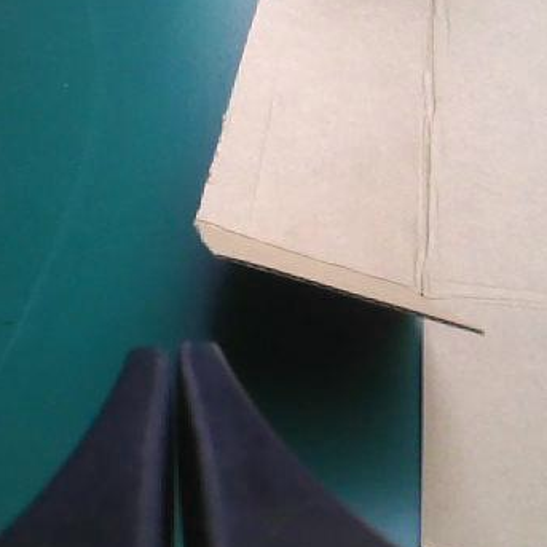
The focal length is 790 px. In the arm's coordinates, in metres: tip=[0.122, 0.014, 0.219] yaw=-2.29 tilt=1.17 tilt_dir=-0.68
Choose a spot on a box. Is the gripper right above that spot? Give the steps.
Box: at (523, 110)
Where the gripper would land: below the image
Error right in the image ≈ 0.159 m
Error up in the image ≈ 0.235 m
Image right, in the arm's axes = (cos(yaw), sin(yaw)) = (cos(-2.29), sin(-2.29)) = (-0.659, -0.752)
Image up, in the arm's axes = (-sin(yaw), cos(yaw)) = (0.752, -0.659)
Move = error right × image right + error up × image up = 0.159 × (-0.659, -0.752) + 0.235 × (0.752, -0.659) = (0.072, -0.274) m
New position = tip + move = (0.122, 0.014) + (0.072, -0.274) = (0.194, -0.260) m
Distance to move = √(0.072² + (-0.274)²) = 0.283 m
Lined up (within 0.02 m)? 0.283 ≥ 0.02, so no
